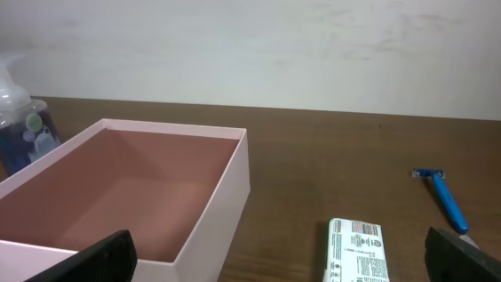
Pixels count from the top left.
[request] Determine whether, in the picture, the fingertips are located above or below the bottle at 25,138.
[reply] below
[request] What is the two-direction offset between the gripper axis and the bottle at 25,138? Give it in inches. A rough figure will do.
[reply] 13 in to the left; 3 in down
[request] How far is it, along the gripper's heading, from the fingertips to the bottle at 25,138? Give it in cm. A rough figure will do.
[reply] 27 cm
